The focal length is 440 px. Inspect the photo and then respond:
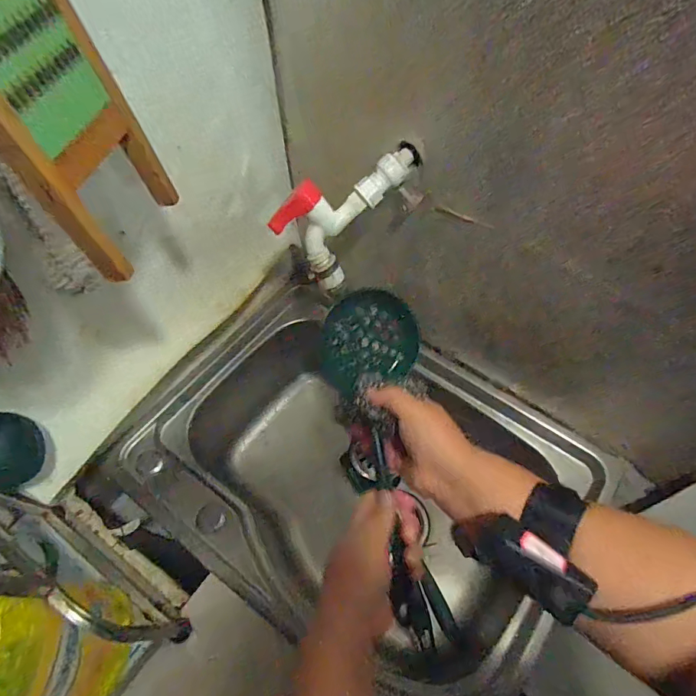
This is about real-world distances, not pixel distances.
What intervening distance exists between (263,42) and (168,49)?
0.087 metres

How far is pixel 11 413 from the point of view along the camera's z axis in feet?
1.429

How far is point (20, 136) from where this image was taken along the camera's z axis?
23.4 cm

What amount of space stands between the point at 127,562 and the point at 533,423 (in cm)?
52.0

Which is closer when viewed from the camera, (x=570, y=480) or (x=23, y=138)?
(x=23, y=138)

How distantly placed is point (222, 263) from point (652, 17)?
1.528ft

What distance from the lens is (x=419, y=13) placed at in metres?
0.348

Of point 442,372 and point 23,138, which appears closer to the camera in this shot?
point 23,138

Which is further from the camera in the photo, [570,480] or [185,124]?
[570,480]

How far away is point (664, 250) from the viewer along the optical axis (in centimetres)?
34.7

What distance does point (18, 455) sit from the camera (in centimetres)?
43.5

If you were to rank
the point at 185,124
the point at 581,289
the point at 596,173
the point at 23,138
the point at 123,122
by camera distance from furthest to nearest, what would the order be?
1. the point at 185,124
2. the point at 581,289
3. the point at 596,173
4. the point at 123,122
5. the point at 23,138

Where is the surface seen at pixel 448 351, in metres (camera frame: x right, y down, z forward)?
(0.139, 0.008, 0.616)

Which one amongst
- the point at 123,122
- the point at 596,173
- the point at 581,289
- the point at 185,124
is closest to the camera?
the point at 123,122

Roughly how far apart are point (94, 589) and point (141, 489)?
14.3cm

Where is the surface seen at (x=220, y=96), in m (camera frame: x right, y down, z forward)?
(-0.129, -0.251, 0.472)

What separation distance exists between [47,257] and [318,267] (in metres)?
0.242

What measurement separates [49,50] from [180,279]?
30.3 cm

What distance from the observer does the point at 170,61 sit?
0.437 meters

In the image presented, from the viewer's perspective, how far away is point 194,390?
0.623 meters

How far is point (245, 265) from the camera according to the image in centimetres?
60.4

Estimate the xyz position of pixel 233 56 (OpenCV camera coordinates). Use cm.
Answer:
(-11.0, -27.8, 45.2)

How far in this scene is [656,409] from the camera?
47.3 cm
